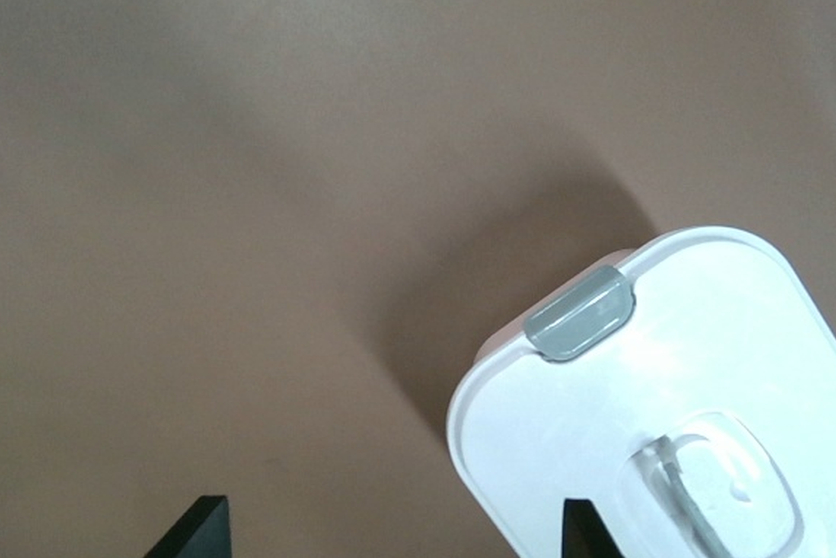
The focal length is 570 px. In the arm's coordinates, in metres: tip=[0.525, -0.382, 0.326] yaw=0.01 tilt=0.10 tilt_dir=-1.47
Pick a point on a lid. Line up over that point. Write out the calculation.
Lid: at (680, 392)
Where the gripper would land: (415, 317)
Error right in the picture: about 0.165 m
Error up in the picture: about -0.023 m
Picture right, in the arm's axes = (cos(yaw), sin(yaw)) = (cos(0.01), sin(0.01)) = (1.000, 0.010)
Picture up, in the arm's axes = (-sin(yaw), cos(yaw)) = (-0.010, 1.000)
Move = error right * picture right + error up * picture up = 0.165 * (1.000, 0.010) + (-0.023) * (-0.010, 1.000) = (0.165, -0.021) m
Target = tip + move = (0.525, -0.382) + (0.165, -0.021) = (0.690, -0.403) m
Length of the move = sqrt(0.165^2 + (-0.021)^2) = 0.166 m
Lined up before the move (within 0.02 m)? 0.166 >= 0.02, so no
